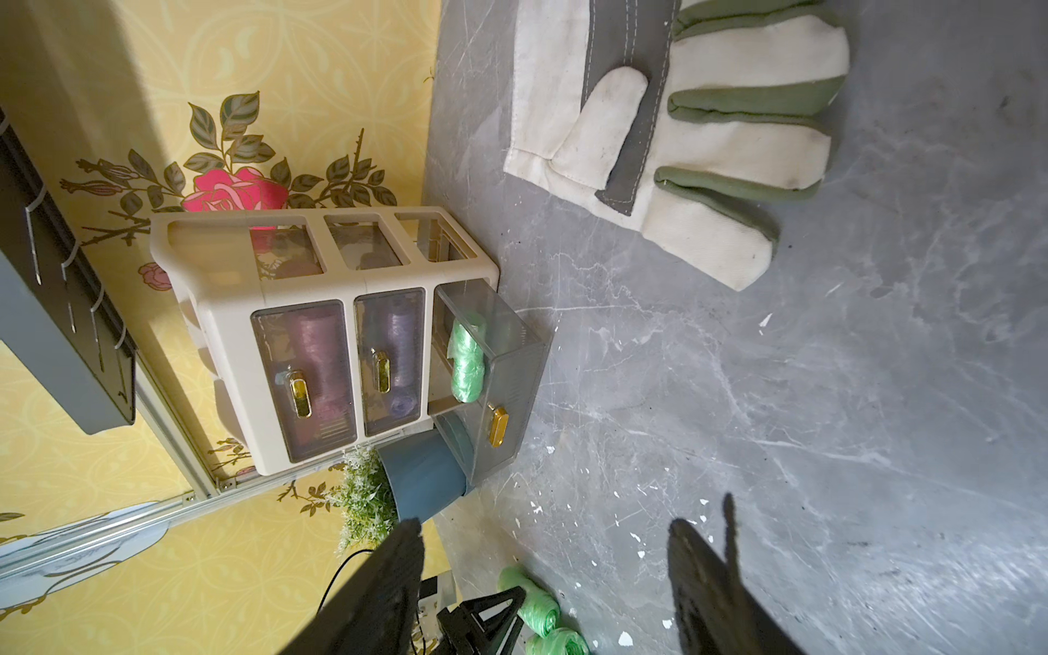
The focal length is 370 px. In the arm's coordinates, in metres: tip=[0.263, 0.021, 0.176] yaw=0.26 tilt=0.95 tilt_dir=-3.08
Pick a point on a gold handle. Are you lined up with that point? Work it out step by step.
Gold handle: pixel (500, 419)
Going straight down, the gripper lands at: (806, 373)
Gap right in the image: about -0.223 m
Gap up in the image: about -0.112 m
Image right, in the arm's axes = (cos(yaw), sin(yaw)) = (cos(0.26), sin(0.26)) = (0.966, 0.257)
Image up, in the arm's axes = (-sin(yaw), cos(yaw)) = (-0.257, 0.966)
Move = gap right * image right + gap up * image up = -0.223 * (0.966, 0.257) + (-0.112) * (-0.257, 0.966) = (-0.187, -0.166) m
Goal = tip + move = (0.263, 0.021) + (-0.187, -0.166) = (0.076, -0.145) m
Distance to move = sqrt((-0.187)^2 + (-0.166)^2) = 0.250 m
Lined up (within 0.02 m)? 0.250 >= 0.02, so no
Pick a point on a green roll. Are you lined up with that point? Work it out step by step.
Green roll: pixel (540, 610)
Going straight down, the gripper lands at: (806, 373)
Gap right in the image: about -0.199 m
Gap up in the image: about -0.351 m
Image right, in the arm's axes = (cos(yaw), sin(yaw)) = (cos(0.26), sin(0.26)) = (0.966, 0.257)
Image up, in the arm's axes = (-sin(yaw), cos(yaw)) = (-0.257, 0.966)
Move = gap right * image right + gap up * image up = -0.199 * (0.966, 0.257) + (-0.351) * (-0.257, 0.966) = (-0.102, -0.390) m
Goal = tip + move = (0.263, 0.021) + (-0.102, -0.390) = (0.161, -0.369) m
Distance to move = sqrt((-0.102)^2 + (-0.390)^2) = 0.403 m
Lined up (within 0.02 m)? 0.403 >= 0.02, so no
